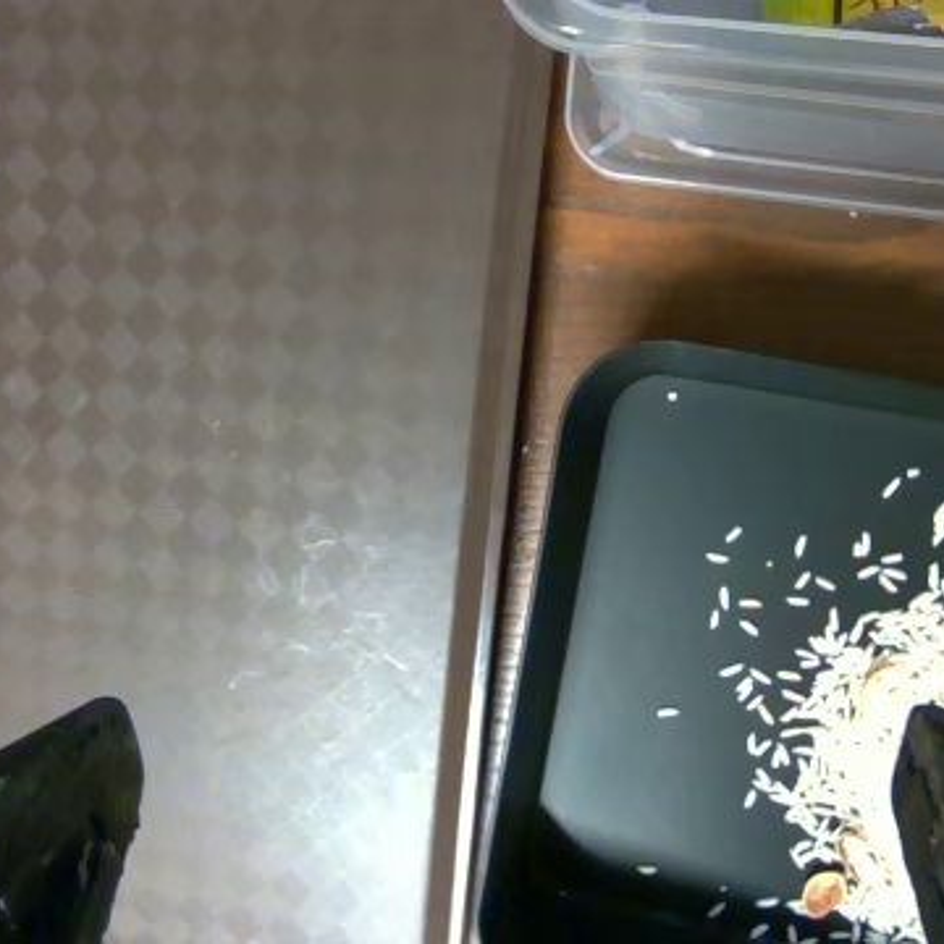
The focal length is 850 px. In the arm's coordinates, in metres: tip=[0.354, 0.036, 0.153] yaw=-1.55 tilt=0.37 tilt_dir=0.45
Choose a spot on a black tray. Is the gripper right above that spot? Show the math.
Black tray: at (767, 454)
Where the gripper would land: (594, 533)
Error right in the image ≈ 0.049 m
Error up in the image ≈ 0.024 m
Image right, in the arm's axes = (cos(yaw), sin(yaw)) = (cos(-1.55), sin(-1.55)) = (0.021, -1.000)
Image up, in the arm's axes = (-sin(yaw), cos(yaw)) = (1.000, 0.021)
Move = error right · image right + error up · image up = 0.049 · (0.021, -1.000) + 0.024 · (1.000, 0.021) = (0.025, -0.048) m
New position = tip + move = (0.354, 0.036) + (0.025, -0.048) = (0.379, -0.012) m
Length of the move = √(0.025² + (-0.048)²) = 0.054 m
Lined up (within 0.02 m)? 0.054 ≥ 0.02, so no
